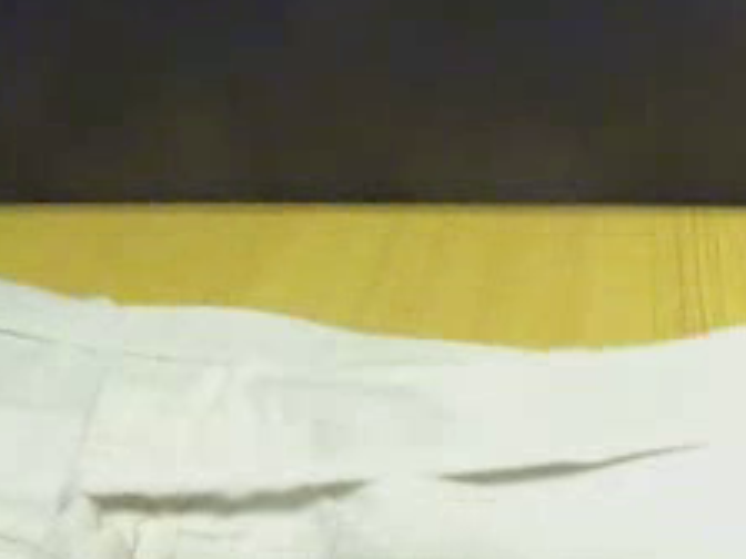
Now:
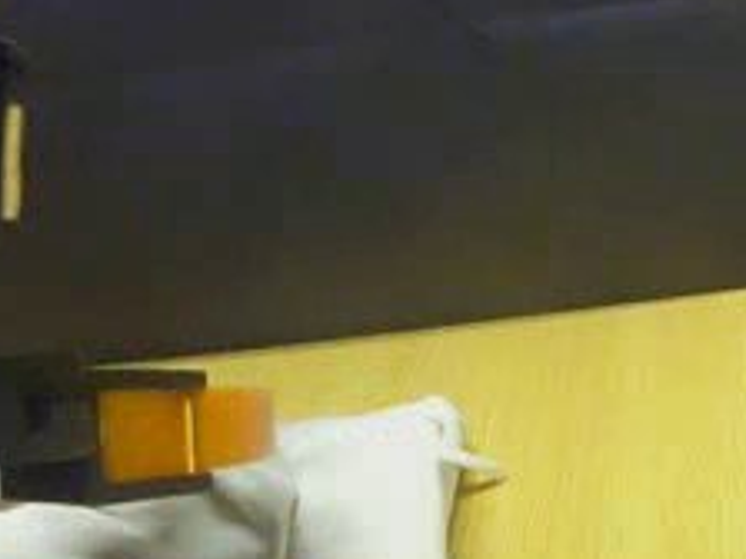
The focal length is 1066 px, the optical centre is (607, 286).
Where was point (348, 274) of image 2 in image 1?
[667, 112]
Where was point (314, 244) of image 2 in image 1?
[638, 63]
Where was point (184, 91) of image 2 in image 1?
out of view
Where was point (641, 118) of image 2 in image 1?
out of view
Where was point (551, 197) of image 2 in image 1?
out of view
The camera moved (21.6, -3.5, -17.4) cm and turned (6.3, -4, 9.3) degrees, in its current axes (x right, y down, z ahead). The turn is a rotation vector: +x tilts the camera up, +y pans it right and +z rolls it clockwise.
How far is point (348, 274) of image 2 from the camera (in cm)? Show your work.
Match in image 1: (667, 112)
Lens distortion: too large to triangulate
Depth by eye ≈ 66.4 cm
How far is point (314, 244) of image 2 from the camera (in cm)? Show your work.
Match in image 1: (638, 63)
Lens distortion: too large to triangulate
Depth by eye ≈ 65.1 cm
